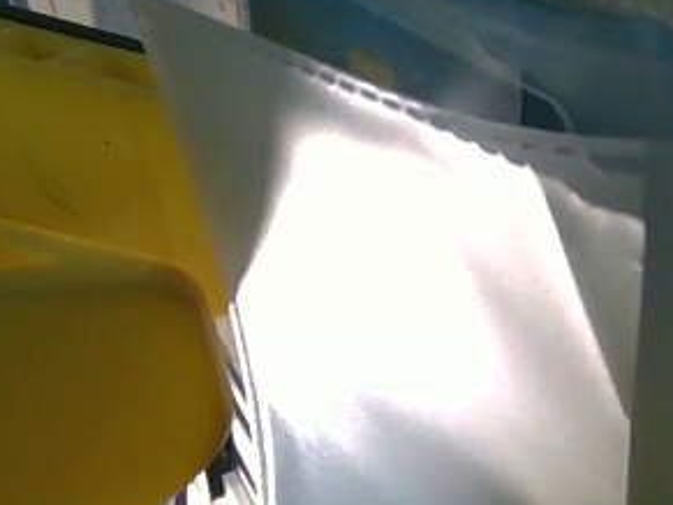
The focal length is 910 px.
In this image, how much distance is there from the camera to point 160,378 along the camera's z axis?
0.063 meters

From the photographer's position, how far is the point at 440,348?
89mm

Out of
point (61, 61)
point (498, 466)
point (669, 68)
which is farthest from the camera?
point (61, 61)

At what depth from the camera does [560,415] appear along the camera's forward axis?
0.079 meters

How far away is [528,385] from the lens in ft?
0.265

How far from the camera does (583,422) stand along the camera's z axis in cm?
7.7

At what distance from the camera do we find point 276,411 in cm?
12.4

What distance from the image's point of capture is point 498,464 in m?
0.089

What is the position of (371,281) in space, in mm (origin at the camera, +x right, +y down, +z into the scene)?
(4, 3, 94)

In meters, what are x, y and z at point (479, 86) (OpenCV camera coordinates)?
(0.012, -0.014, 0.076)

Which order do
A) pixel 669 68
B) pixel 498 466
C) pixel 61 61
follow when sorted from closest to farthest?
1. pixel 669 68
2. pixel 498 466
3. pixel 61 61

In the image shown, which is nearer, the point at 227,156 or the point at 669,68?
the point at 669,68

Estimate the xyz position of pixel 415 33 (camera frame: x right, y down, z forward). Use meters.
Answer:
(0.007, -0.020, 0.082)

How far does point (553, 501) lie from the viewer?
0.085 meters

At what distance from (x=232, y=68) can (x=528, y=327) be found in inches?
1.63

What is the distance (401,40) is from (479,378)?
33 millimetres

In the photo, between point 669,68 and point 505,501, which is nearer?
point 669,68

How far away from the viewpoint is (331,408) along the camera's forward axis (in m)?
0.111
